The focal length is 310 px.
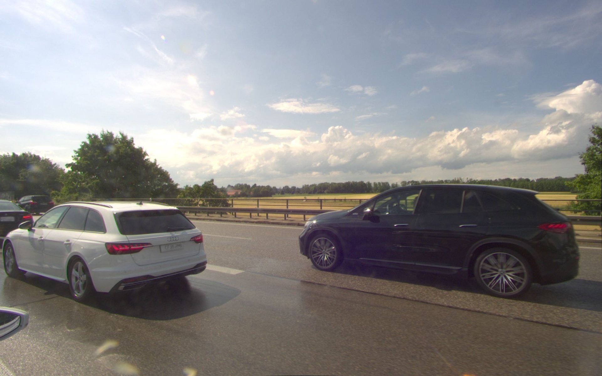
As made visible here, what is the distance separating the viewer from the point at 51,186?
47620 millimetres

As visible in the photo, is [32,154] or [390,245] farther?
[32,154]

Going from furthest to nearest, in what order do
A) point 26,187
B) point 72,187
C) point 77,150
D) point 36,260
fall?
point 26,187, point 72,187, point 77,150, point 36,260

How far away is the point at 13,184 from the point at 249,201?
174 ft

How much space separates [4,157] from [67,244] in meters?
67.6

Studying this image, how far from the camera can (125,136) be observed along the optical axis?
3752 cm

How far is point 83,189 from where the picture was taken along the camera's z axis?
40.9 meters

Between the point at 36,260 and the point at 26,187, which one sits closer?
the point at 36,260

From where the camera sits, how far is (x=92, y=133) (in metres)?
36.5

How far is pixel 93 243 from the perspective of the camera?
4346 mm

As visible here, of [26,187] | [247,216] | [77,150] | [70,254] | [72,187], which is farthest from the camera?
[26,187]

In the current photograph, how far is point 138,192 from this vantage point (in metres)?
36.1

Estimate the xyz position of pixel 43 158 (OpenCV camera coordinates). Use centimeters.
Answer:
(-4543, -600, 5419)

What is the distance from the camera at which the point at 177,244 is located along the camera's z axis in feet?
15.2

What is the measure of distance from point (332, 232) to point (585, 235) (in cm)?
389

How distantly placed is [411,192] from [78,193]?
4675 cm

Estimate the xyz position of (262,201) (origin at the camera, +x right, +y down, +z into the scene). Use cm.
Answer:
(-249, 50, 1972)

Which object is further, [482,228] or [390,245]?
[390,245]

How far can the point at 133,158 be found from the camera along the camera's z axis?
36.6m

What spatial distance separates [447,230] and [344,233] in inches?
82.3

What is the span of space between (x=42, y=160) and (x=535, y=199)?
69370 millimetres

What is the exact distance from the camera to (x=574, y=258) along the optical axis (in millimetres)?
4091

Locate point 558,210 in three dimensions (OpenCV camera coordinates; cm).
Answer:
(365, 22, 437)
